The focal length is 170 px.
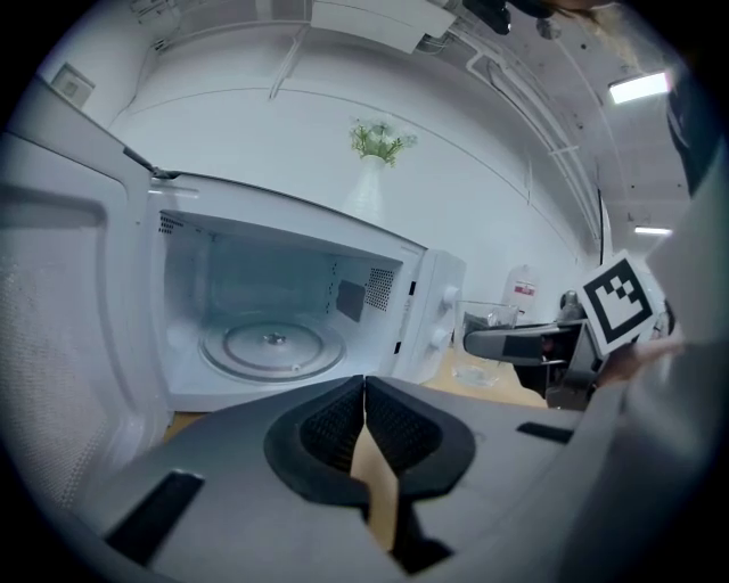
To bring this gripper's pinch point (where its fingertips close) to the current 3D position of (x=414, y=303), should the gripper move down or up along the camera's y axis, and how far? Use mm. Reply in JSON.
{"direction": "up", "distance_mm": 34}

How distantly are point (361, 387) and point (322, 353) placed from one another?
0.687 feet

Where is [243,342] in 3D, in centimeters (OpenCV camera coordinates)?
(-20.3, 8.6, 25.1)

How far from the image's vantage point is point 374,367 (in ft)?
0.89

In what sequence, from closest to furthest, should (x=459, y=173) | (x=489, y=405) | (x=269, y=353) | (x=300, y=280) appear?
(x=489, y=405)
(x=269, y=353)
(x=300, y=280)
(x=459, y=173)

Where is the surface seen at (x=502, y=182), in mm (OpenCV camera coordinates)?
(1425, -1117, 1295)

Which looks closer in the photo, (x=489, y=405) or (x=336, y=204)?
(x=489, y=405)

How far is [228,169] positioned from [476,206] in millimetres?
1839

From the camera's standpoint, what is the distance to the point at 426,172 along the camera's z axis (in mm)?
1083

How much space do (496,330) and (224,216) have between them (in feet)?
0.89

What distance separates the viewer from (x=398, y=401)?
0.07m

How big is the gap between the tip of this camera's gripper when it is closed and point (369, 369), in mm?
174

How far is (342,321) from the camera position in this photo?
1.231 ft

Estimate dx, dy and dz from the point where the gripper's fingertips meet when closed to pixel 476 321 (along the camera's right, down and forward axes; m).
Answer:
(0.115, -0.021, 0.056)

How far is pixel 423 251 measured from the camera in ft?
0.86

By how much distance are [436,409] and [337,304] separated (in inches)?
13.73

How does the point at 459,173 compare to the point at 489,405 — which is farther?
the point at 459,173

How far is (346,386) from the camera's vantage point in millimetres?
91

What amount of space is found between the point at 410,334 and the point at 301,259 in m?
0.31

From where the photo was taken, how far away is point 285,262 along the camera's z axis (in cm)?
39.2

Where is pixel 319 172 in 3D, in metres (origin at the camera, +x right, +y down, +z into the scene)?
(-0.253, -0.690, 0.861)

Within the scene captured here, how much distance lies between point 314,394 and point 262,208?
0.15 meters

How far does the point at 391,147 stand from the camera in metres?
0.34

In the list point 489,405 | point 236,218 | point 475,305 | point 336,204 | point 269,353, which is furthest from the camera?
point 336,204

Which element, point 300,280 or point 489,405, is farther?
point 300,280

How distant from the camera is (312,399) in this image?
0.244ft

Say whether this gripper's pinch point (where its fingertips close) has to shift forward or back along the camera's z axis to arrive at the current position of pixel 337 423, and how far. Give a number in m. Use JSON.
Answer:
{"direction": "back", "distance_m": 0.035}
